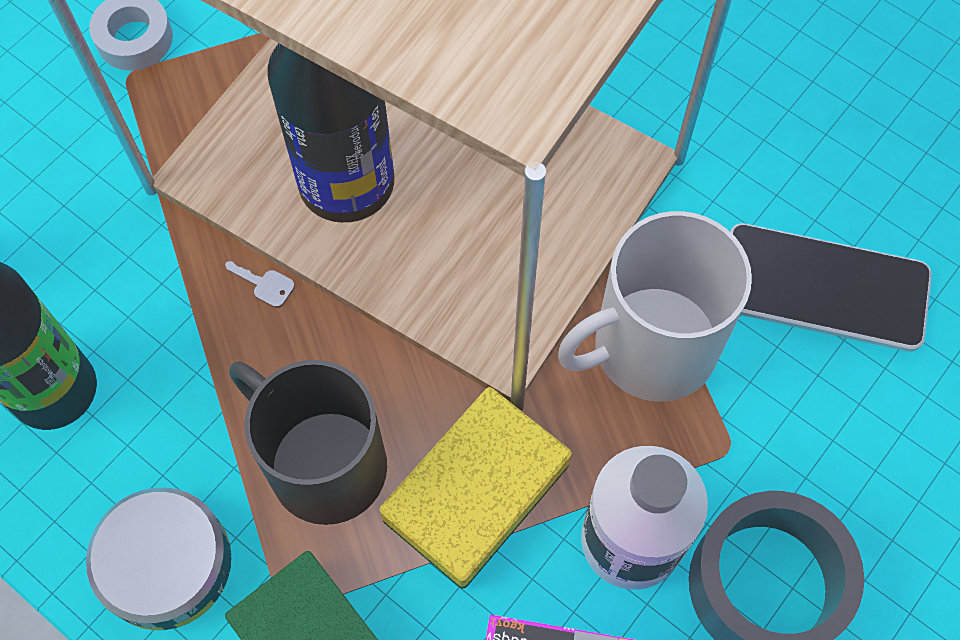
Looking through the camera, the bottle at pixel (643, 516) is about 27.0 inches away.
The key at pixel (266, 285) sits 34.1 inches from the camera.
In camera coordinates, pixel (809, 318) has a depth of 33.6 inches.
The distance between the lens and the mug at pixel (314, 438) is 32.3 inches.
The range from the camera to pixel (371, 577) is 31.0 inches.
